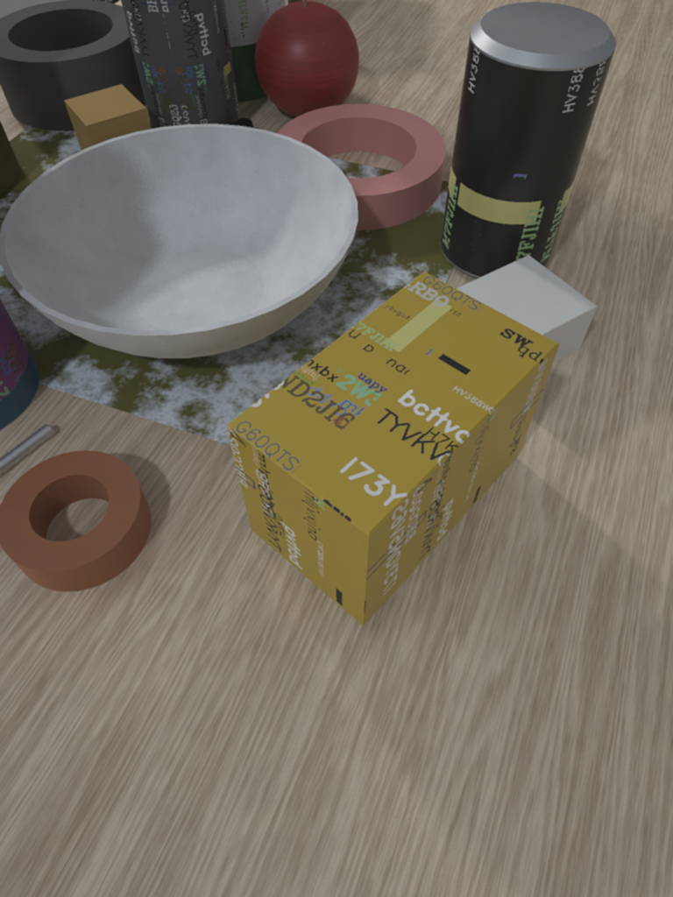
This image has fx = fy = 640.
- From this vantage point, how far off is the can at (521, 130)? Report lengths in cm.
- 29.9 cm
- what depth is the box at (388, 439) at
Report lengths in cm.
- 21.4 cm
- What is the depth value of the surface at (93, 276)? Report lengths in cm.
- 36.1 cm
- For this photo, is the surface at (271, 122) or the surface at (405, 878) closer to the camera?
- the surface at (405, 878)
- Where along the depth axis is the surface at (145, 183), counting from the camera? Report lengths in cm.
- 38.5 cm
